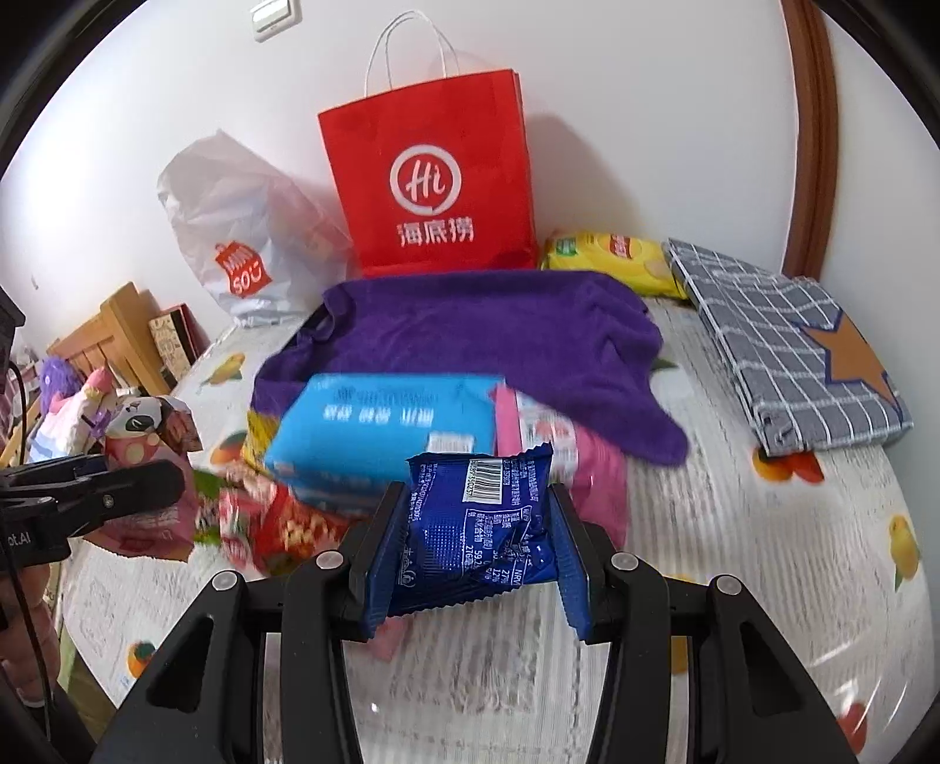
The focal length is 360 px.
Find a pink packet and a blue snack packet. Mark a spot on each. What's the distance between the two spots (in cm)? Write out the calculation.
Pink packet: pixel (588, 465), depth ≈ 17.3 cm
Blue snack packet: pixel (477, 523), depth ≈ 9.9 cm
Offset across the image ≈ 5.6 cm
Depth offset = 17.3 - 9.9 = 7.4 cm
Total distance = √(offset across the image² + depth offset²) = √(5.6² + 7.4²) = 9.3 cm
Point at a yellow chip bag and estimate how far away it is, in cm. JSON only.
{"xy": [638, 264], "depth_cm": 39.1}
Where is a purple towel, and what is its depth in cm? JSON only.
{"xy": [569, 338], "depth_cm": 33.9}
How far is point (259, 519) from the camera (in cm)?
19.8
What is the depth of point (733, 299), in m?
0.341
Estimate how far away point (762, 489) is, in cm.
19.7
